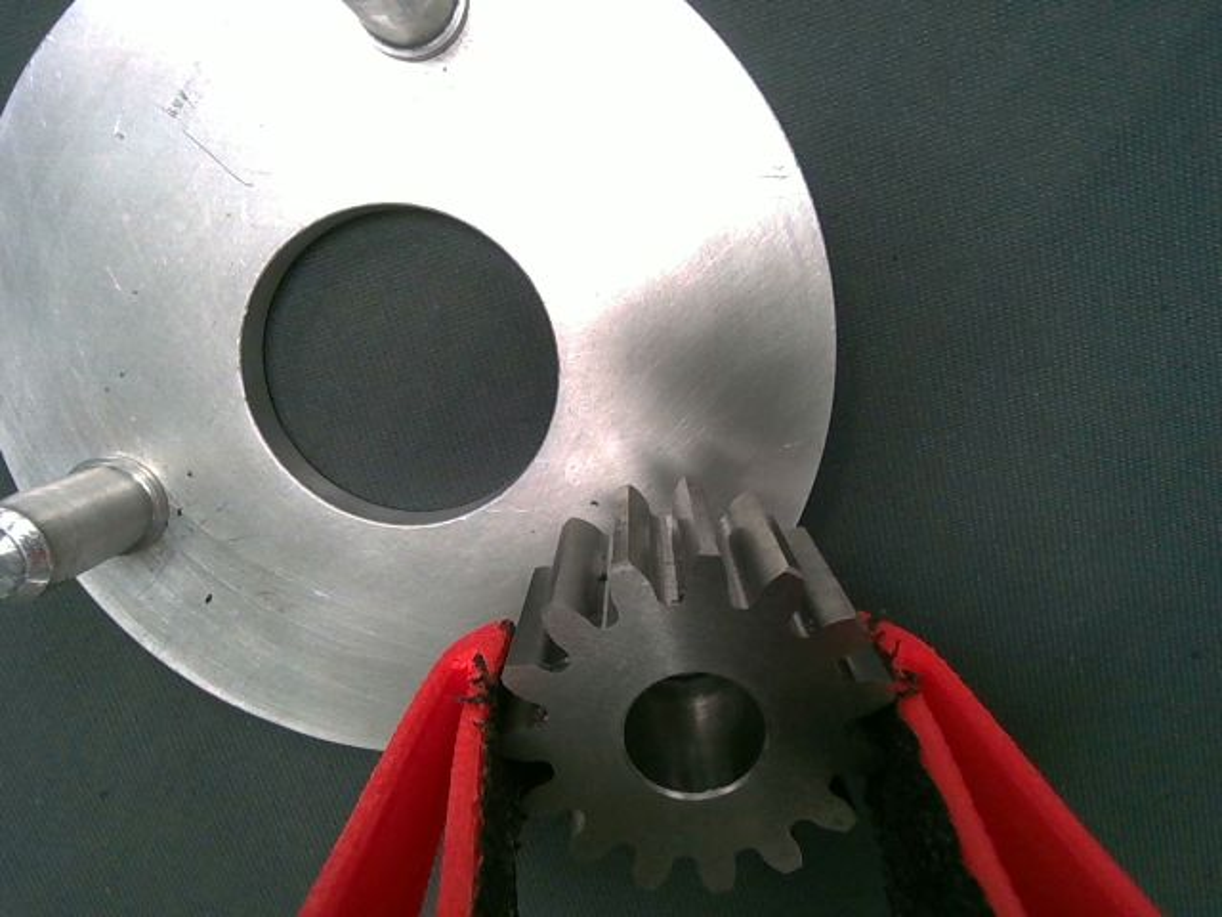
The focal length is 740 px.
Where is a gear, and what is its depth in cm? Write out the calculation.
Position in the image: (694, 669)
Endpoints: (517, 636), (860, 740)
Apparent size = sqrt((860 - 517)**2 + (740 - 636)**2) = 358 px
True size ~ 3.8 cm
Depth = focal length * true size / apparent size = 740 * 3.8 / 358 = 7.9 cm
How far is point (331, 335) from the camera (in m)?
0.121
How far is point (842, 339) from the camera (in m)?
0.119
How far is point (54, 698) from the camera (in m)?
0.137
